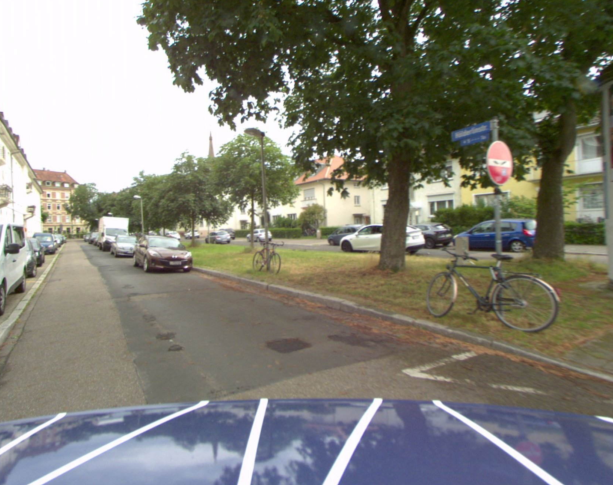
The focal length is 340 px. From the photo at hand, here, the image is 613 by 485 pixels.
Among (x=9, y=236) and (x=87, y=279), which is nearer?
(x=9, y=236)

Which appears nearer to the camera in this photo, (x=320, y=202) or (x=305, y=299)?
(x=305, y=299)

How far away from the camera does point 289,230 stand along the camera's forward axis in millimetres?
40520

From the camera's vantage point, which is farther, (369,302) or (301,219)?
(301,219)

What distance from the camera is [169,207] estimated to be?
23393 mm

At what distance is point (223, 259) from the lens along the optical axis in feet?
54.3

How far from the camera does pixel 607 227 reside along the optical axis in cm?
683

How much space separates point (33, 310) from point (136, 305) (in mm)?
2460

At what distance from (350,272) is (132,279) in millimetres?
7362

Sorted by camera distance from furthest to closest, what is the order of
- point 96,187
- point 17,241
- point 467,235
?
point 96,187 → point 467,235 → point 17,241

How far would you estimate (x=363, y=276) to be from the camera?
354 inches

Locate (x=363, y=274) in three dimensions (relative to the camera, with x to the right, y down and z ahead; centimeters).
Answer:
(138, 84, 908)

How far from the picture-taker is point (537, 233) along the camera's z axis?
9.80 m

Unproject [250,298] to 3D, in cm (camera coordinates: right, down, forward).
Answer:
(-146, 139, 832)

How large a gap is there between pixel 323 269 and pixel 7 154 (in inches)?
1403

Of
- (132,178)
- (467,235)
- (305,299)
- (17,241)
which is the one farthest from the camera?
(132,178)

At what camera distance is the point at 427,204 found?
30.7 metres

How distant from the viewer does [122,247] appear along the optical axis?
20412 mm

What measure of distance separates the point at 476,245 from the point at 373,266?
40.4 ft

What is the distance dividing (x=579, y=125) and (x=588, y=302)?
17.9 feet

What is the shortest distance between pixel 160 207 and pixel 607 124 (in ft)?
81.5

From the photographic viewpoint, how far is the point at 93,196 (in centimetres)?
7161

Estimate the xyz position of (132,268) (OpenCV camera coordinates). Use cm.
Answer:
(-804, 120, 1447)
